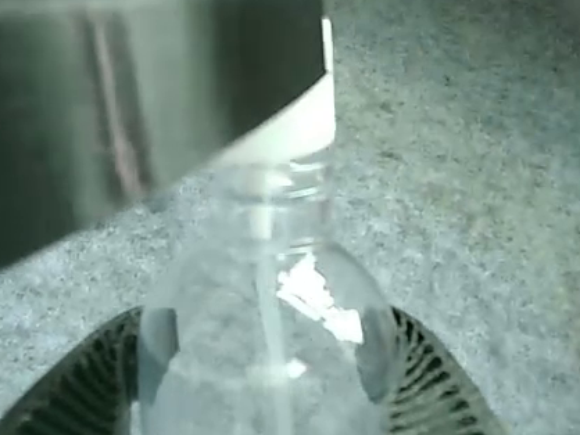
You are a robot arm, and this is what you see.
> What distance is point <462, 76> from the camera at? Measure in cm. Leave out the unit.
30.6
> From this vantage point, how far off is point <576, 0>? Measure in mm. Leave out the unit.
360
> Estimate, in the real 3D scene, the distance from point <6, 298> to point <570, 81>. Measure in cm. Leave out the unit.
28.0
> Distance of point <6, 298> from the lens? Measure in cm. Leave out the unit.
19.9
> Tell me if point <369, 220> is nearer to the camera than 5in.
No.
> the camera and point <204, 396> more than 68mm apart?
Yes.
